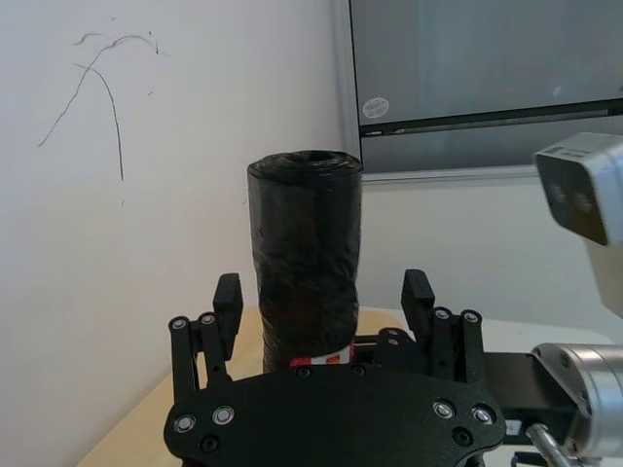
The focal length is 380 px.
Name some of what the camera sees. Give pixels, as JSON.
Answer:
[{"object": "roll", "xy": [305, 253]}]

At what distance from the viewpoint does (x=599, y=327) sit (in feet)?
2.601

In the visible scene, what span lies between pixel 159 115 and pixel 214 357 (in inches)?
14.42

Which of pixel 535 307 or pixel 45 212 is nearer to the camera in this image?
pixel 45 212

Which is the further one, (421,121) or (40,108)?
(421,121)

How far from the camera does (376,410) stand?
11.5 centimetres

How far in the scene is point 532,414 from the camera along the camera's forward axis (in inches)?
7.43

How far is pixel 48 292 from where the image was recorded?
320mm

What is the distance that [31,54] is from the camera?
0.977 ft

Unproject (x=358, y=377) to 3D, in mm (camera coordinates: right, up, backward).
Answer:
(16, -47, -125)

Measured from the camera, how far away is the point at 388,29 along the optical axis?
3.440 feet

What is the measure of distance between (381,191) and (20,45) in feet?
2.182

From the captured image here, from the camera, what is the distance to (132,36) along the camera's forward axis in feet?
1.276

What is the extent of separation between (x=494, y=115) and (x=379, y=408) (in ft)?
3.625

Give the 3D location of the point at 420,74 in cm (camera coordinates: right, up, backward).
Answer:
(30.4, 44.5, -105.8)

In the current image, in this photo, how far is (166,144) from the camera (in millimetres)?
443

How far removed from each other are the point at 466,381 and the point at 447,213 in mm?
725

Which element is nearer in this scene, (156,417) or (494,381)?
(494,381)
